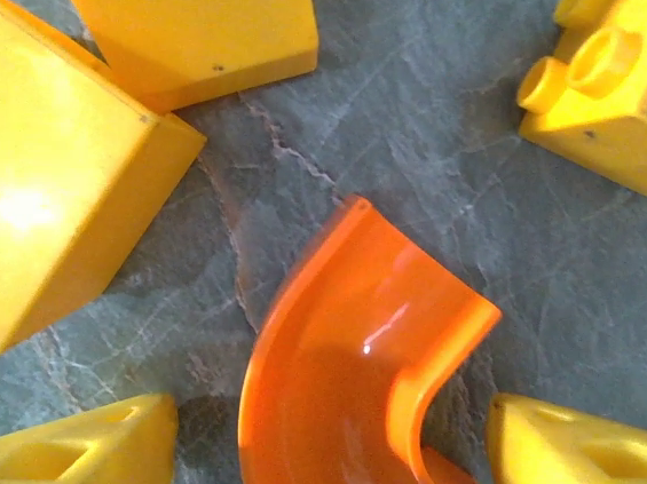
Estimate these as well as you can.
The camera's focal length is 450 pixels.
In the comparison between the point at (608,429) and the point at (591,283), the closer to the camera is the point at (608,429).
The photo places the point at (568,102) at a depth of 3 inches.
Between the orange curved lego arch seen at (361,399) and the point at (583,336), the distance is 2 inches.
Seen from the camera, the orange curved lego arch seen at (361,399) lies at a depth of 3 inches.
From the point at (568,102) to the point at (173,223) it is 3 inches.
